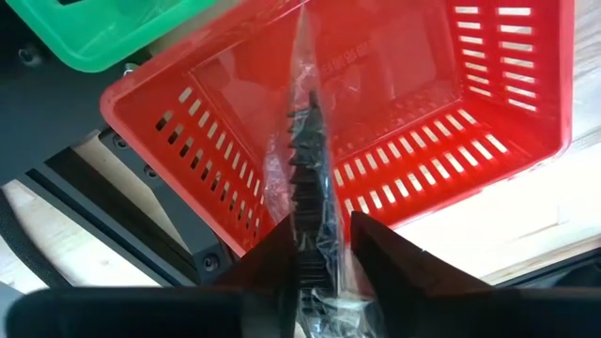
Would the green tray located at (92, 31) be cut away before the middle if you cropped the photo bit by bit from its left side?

yes

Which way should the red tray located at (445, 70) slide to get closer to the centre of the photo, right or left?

left

